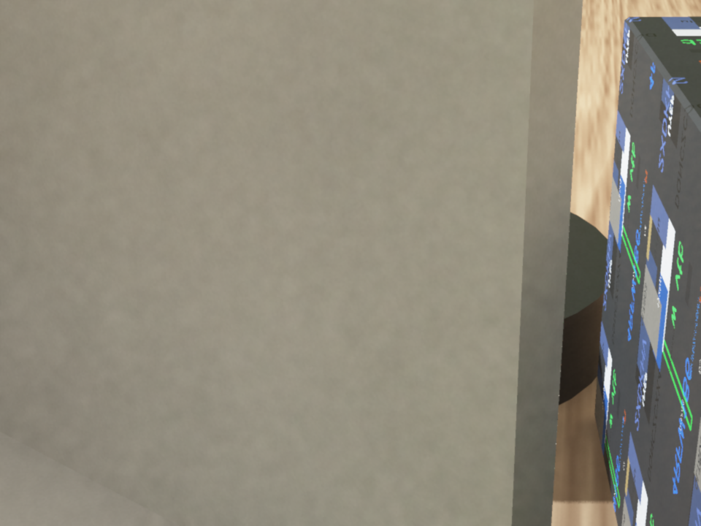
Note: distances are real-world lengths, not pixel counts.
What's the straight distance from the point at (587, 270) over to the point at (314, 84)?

approximately 15.3 cm

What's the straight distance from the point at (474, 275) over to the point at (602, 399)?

approximately 11.8 cm

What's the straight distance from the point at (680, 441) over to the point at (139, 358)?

approximately 9.5 cm

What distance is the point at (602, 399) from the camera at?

approximately 25.1 cm

